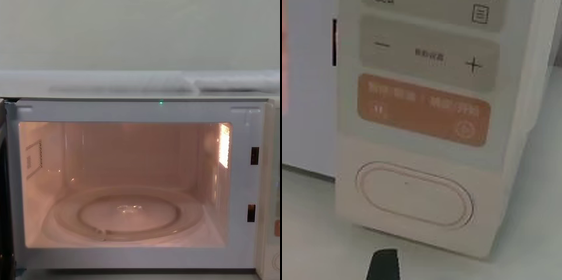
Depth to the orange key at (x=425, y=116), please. 22.5cm
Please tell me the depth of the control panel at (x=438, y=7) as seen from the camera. 19.8cm
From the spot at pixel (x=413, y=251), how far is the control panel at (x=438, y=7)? 13.6cm
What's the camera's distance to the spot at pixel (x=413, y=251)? 27.9cm
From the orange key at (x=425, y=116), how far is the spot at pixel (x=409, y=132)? 1.2cm
